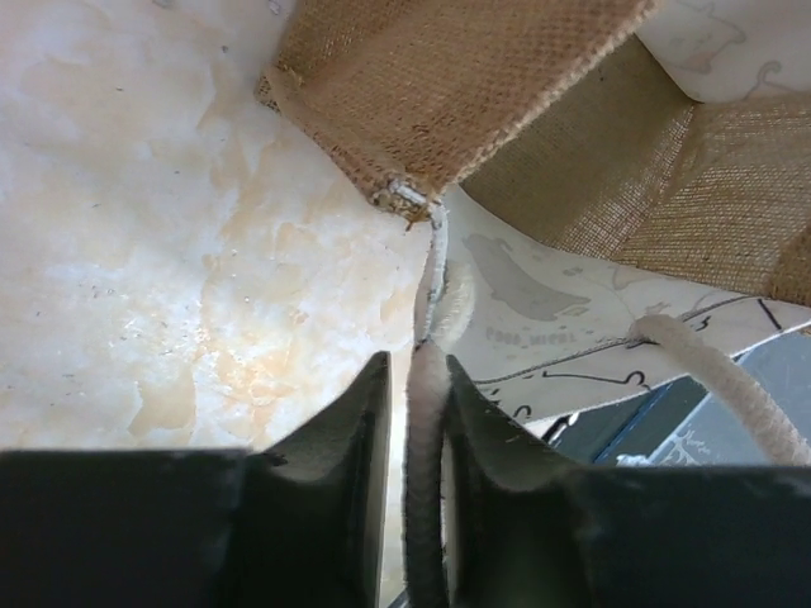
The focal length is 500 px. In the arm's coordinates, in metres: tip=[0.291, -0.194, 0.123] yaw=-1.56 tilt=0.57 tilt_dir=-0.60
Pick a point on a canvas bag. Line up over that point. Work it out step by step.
Canvas bag: at (643, 202)
Where the gripper would land: (340, 257)
Gap right in the image ≈ 0.168 m
Gap up in the image ≈ 0.017 m
Image right, in the arm's axes = (cos(yaw), sin(yaw)) = (cos(-1.56), sin(-1.56)) = (0.011, -1.000)
Image up, in the arm's axes = (-sin(yaw), cos(yaw)) = (1.000, 0.011)
Move = gap right * image right + gap up * image up = 0.168 * (0.011, -1.000) + 0.017 * (1.000, 0.011) = (0.019, -0.168) m
Goal = tip + move = (0.291, -0.194) + (0.019, -0.168) = (0.310, -0.362) m
Distance to move = sqrt(0.019^2 + (-0.168)^2) = 0.169 m
Lined up before moving (within 0.02 m)? 0.169 >= 0.02, so no
